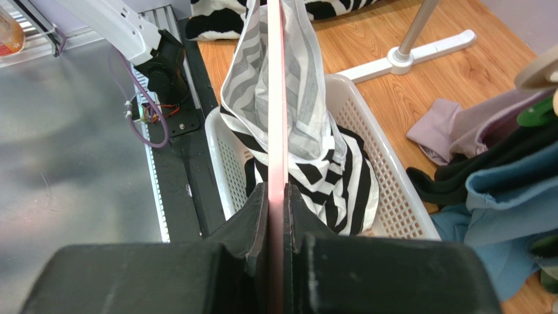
point column 116, row 193 distance to camera ... 53.1 centimeters.
the pink bar seen at column 277, row 131 distance to camera ... 13.2 centimeters.
the basket seen at column 392, row 196 ↔ the pink bar seen at column 277, row 131 distance ... 35.9 centimeters.
est. distance point column 162, row 195 to point column 116, row 193 ... 9.2 centimeters.
z offset the basket seen at column 392, row 196 from point column 373, row 293 ... 40.3 centimeters.
point column 162, row 195 depth estimate ... 52.4 centimeters.
camera proximity point column 545, row 186 vs point column 163, row 102 ... Point column 545, row 186.
depth diff point column 114, row 140 - point column 163, row 40 ... 9.1 centimeters.
